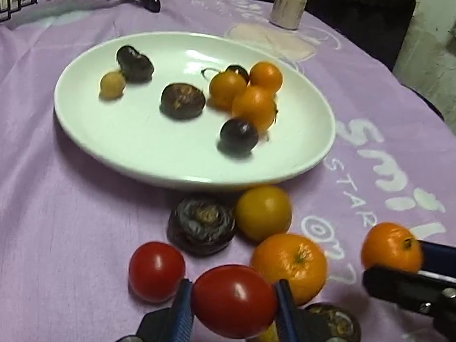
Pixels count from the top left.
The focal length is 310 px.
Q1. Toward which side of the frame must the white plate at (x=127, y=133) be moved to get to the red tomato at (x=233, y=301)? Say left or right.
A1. right

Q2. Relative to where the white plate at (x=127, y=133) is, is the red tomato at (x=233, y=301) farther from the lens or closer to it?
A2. closer

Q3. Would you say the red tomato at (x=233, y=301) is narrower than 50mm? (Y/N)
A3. Y

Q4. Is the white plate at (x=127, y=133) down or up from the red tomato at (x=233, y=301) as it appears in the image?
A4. up

